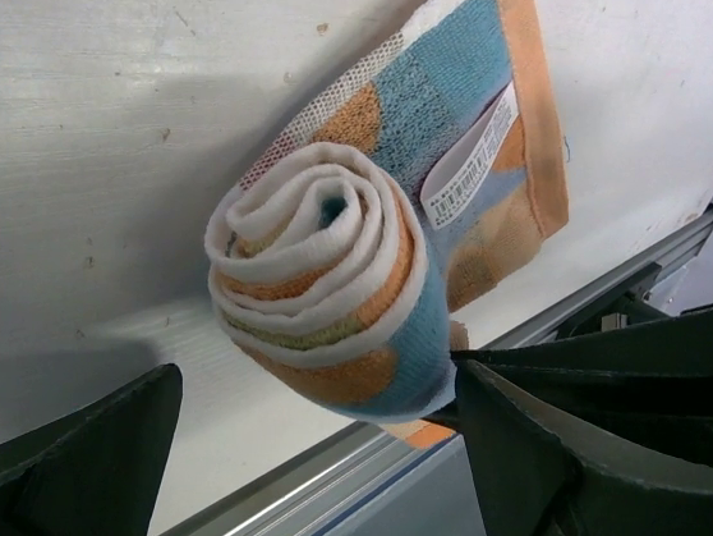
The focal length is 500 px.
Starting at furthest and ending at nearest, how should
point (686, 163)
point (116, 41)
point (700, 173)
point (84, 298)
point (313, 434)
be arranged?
point (700, 173)
point (686, 163)
point (313, 434)
point (84, 298)
point (116, 41)

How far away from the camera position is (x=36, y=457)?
0.08 meters

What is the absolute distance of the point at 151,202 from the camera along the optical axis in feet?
0.40

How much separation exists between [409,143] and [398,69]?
0.068 feet

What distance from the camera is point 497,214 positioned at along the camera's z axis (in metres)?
0.20

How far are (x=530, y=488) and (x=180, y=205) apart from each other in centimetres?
10.4

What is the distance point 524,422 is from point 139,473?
8.7 cm

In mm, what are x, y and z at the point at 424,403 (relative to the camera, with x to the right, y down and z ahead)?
(20, 39, 143)

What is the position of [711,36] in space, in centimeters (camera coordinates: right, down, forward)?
(22.6, -14.7, 32.3)

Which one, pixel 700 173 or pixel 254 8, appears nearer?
pixel 254 8

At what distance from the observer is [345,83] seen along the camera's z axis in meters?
0.13

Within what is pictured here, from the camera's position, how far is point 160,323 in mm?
143

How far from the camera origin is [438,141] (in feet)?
0.51

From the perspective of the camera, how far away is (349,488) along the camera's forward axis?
0.29 meters

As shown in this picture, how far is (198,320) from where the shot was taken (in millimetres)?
153

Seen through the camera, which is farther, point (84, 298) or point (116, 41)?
point (84, 298)

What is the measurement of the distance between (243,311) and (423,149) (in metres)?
0.07

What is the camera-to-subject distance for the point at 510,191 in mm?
194

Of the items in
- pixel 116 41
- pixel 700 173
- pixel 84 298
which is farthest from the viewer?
pixel 700 173

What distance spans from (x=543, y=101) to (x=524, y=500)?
0.461ft

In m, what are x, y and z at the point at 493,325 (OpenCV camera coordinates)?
(0.089, 0.038, 0.326)

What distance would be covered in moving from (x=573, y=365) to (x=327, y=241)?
0.09 metres

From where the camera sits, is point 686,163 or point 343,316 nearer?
point 343,316
